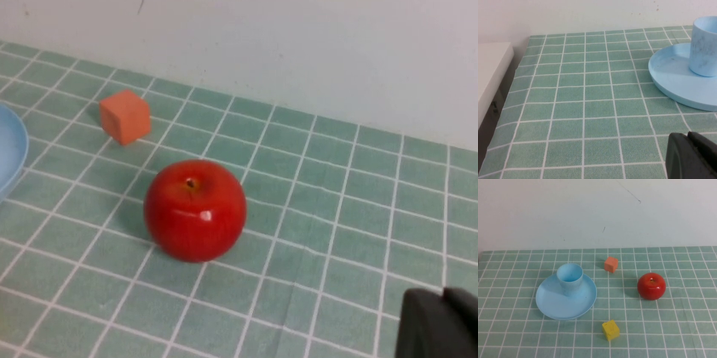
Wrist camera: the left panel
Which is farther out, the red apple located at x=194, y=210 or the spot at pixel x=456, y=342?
the red apple located at x=194, y=210
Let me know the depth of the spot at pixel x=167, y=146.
roughly 20.3 inches
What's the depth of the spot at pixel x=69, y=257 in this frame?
roughly 16.2 inches
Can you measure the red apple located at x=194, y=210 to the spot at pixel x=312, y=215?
roughly 5.4 inches
